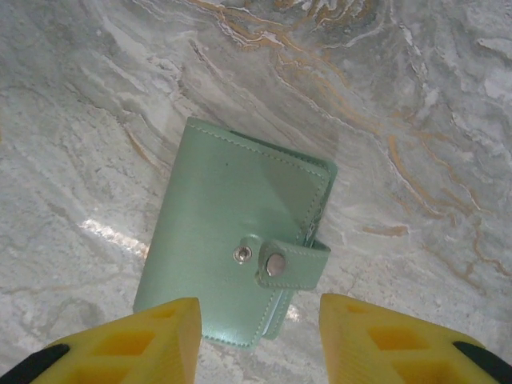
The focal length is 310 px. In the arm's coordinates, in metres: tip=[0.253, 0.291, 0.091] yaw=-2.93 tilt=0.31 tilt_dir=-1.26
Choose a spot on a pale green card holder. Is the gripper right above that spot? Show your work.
Pale green card holder: pixel (228, 240)
Going straight down, the gripper lands at: (262, 265)
Gap right in the picture ≈ -0.016 m
Gap up in the picture ≈ 0.006 m
Picture right, in the arm's axes = (cos(yaw), sin(yaw)) = (cos(-2.93), sin(-2.93)) = (-0.978, -0.210)
Picture up, in the arm's axes = (-sin(yaw), cos(yaw)) = (0.210, -0.978)
Move = gap right * picture right + gap up * picture up = -0.016 * (-0.978, -0.210) + 0.006 * (0.210, -0.978) = (0.017, -0.003) m
New position = tip + move = (0.253, 0.291) + (0.017, -0.003) = (0.270, 0.288) m
Length of the move = sqrt(0.017^2 + (-0.003)^2) = 0.017 m
Lined up (within 0.02 m)? 0.017 < 0.02, so yes
